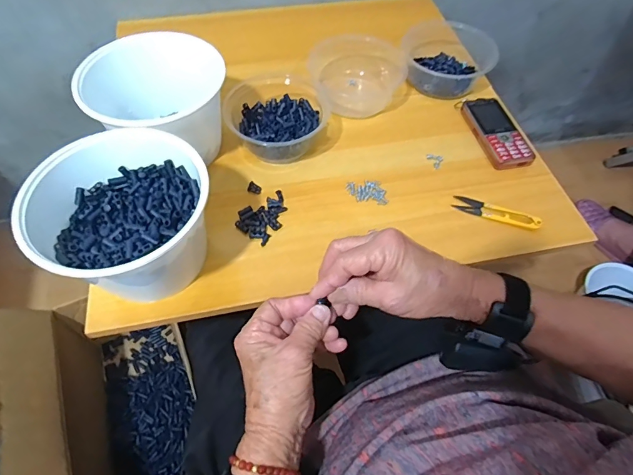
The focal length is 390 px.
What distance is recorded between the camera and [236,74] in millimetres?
654

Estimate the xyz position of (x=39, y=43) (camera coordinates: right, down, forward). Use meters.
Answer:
(-0.492, -0.345, 0.700)

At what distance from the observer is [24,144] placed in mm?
893

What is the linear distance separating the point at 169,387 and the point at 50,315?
267mm

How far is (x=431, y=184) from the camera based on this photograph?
0.527 meters

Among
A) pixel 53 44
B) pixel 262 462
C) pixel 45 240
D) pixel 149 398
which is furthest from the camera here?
pixel 149 398

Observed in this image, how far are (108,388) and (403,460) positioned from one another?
750 millimetres

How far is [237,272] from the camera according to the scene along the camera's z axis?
0.454 m

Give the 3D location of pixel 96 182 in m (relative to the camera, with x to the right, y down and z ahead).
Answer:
(-0.237, -0.060, 0.425)

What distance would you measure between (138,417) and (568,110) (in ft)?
4.625

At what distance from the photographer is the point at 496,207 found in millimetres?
502

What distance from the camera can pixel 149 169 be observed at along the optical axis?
436 mm

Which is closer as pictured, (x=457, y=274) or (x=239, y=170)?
(x=457, y=274)

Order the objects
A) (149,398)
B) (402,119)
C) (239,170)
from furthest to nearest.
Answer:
(149,398)
(402,119)
(239,170)

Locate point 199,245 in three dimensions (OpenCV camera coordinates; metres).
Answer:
(-0.132, 0.009, 0.447)

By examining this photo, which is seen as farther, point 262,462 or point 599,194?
point 599,194

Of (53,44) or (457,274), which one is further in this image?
(53,44)

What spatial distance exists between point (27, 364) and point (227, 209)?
44.0 centimetres

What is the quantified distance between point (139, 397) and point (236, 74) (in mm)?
663

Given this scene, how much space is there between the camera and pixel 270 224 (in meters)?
0.482

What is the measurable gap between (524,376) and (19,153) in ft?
3.588

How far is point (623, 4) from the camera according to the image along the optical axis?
0.923 metres

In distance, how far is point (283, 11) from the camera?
748 millimetres
